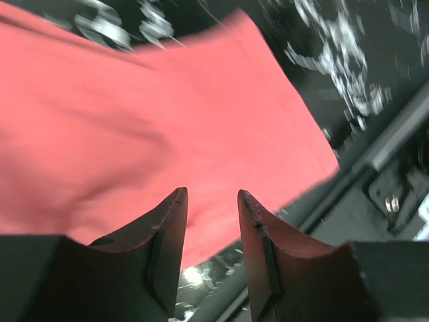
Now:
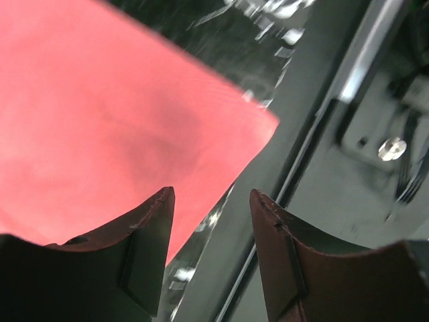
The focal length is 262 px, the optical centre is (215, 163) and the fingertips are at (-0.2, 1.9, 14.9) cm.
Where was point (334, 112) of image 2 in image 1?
[365, 172]
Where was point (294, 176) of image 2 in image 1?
[332, 203]
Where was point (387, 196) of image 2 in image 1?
[381, 229]
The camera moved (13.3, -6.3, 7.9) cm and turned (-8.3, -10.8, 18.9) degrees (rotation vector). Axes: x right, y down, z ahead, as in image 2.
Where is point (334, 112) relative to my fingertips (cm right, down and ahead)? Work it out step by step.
In image 1: (365, 172)
Lens distortion: small
With the camera's turn undone = (365, 172) rotated by (8.3, 10.8, -18.9) degrees = (430, 67)
Disparity in x = 430 - 334 = 96 px
Pixels from centre = 430 - 215 = 215 px
Depth = (focal length * move right - pixels from centre * move ahead) / disparity = (262 * 13.3 - 215 * 7.9) / 96 = (3484.6 - 1698.5) / 96 = 1786.1 / 96 = 18.6 cm
Right of the camera = (x - centre x) * depth / focal length = (334 - 215) * 18.6 / 262 = 8.4 cm
Down from the camera = (y - centre y) * depth / focal length = (112 - 163) * 18.6 / 262 = -3.6 cm
From the fingertips = (right, down, depth) - fingertips = (8.4, -3.6, 18.6) - (-0.2, 1.9, 14.9) = (8.6, -5.5, 3.7) cm
Is that point where the fingertips would close? no
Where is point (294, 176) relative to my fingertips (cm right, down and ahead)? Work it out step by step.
In image 1: (332, 203)
Lens distortion: small
With the camera's turn undone = (332, 203) rotated by (8.3, 10.8, -18.9) degrees = (398, 115)
Disparity in x = 398 - 294 = 104 px
Pixels from centre = 398 - 215 = 183 px
Depth = (focal length * move right - pixels from centre * move ahead) / disparity = (262 * 13.3 - 183 * 7.9) / 104 = (3484.6 - 1445.7) / 104 = 2038.9 / 104 = 19.6 cm
Right of the camera = (x - centre x) * depth / focal length = (294 - 215) * 19.6 / 262 = 5.9 cm
Down from the camera = (y - centre y) * depth / focal length = (176 - 163) * 19.6 / 262 = 1.0 cm
From the fingertips = (right, down, depth) - fingertips = (5.9, 1.0, 19.6) - (-0.2, 1.9, 14.9) = (6.1, -0.9, 4.7) cm
Is that point where the fingertips would close? no
